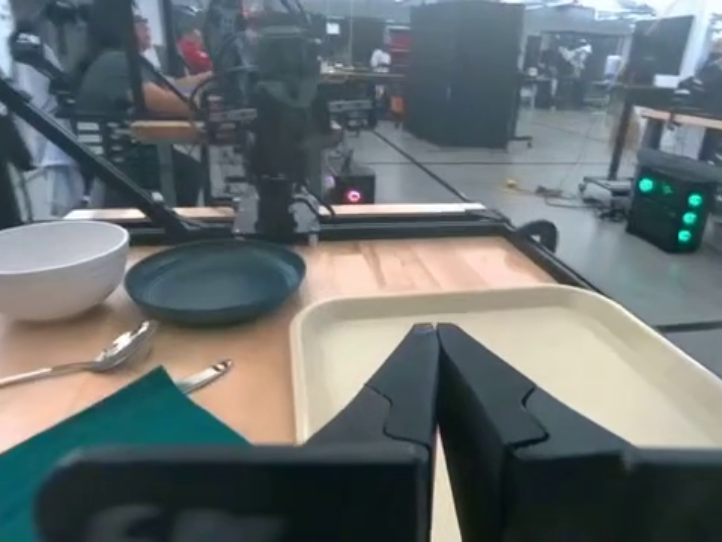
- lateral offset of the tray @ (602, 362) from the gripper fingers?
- right 19.5 cm
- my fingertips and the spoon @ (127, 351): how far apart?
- 39.6 cm
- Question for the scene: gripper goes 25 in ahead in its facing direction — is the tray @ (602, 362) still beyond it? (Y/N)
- N
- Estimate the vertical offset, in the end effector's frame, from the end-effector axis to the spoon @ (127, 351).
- down 15.9 cm
